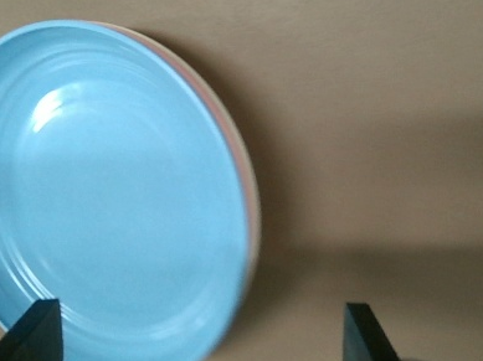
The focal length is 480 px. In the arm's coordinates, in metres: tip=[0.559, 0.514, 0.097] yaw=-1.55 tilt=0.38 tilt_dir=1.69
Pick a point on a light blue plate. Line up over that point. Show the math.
Light blue plate: at (96, 184)
Going straight down, the gripper lands at: (287, 222)
Offset right in the image ≈ -0.113 m
Offset up in the image ≈ 0.015 m
Image right, in the arm's axes = (cos(yaw), sin(yaw)) = (cos(-1.55), sin(-1.55)) = (0.021, -1.000)
Image up, in the arm's axes = (-sin(yaw), cos(yaw)) = (1.000, 0.021)
Move = offset right × image right + offset up × image up = -0.113 × (0.021, -1.000) + 0.015 × (1.000, 0.021) = (0.013, 0.113) m
Target = tip + move = (0.559, 0.514) + (0.013, 0.113) = (0.572, 0.627) m
Distance to move = √(0.013² + 0.113²) = 0.114 m
Lined up before moving (within 0.02 m)? 0.114 ≥ 0.02, so no
